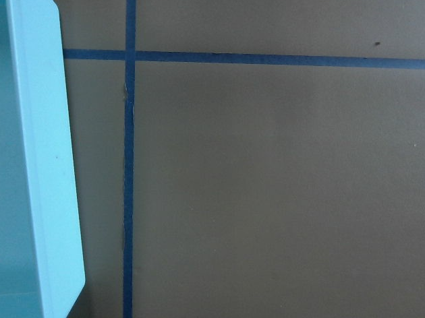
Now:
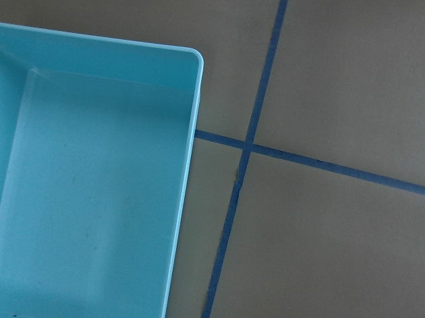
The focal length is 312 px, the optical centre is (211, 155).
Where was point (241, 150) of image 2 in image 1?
[123, 62]
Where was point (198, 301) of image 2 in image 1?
[117, 238]
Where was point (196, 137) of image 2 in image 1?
[66, 58]
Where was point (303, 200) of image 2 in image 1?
[207, 103]
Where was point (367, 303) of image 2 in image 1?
[296, 197]
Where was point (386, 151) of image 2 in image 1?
[288, 27]
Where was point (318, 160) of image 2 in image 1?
[213, 53]
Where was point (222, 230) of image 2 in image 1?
[125, 157]
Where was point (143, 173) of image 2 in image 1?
[16, 114]
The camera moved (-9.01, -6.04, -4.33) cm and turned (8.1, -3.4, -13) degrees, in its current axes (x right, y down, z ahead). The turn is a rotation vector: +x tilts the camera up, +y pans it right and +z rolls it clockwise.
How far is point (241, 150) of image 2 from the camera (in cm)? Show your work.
Same point in image 1: (123, 62)
Lens distortion: small
Without the rotation = (123, 62) rotated by (-8.1, 3.4, 13) degrees = (162, 95)
Disparity in x = 162 − 241 = -79 px
Pixels from centre = 162 − 211 = -49 px
Depth = (focal length × move right − pixels from centre × move ahead) / disparity = (312 × (-9.01) − (-49) × (-4.33)) / (-79) = (-2811.12 − 212.17) / (-79) = -3023.29 / (-79) = 38.3 cm
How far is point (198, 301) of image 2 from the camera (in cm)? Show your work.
Same point in image 1: (117, 238)
Lens distortion: small
Without the rotation = (117, 238) rotated by (-8.1, 3.4, 13) degrees = (111, 263)
Disparity in x = 111 − 198 = -87 px
Pixels from centre = 111 − 211 = -100 px
Depth = (focal length × move right − pixels from centre × move ahead) / disparity = (312 × (-9.01) − (-100) × (-4.33)) / (-87) = (-2811.12 − 433) / (-87) = -3244.12 / (-87) = 37.3 cm
